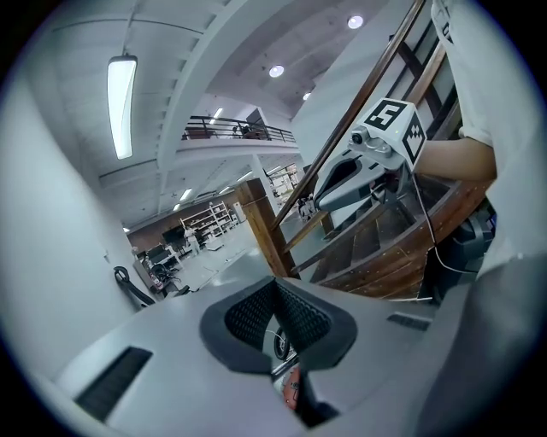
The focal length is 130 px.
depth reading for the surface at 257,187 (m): 0.91
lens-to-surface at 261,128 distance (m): 4.53
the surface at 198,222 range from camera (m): 5.44
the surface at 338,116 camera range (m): 1.42
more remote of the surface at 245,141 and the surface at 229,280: surface at 245,141
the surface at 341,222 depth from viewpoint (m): 2.02
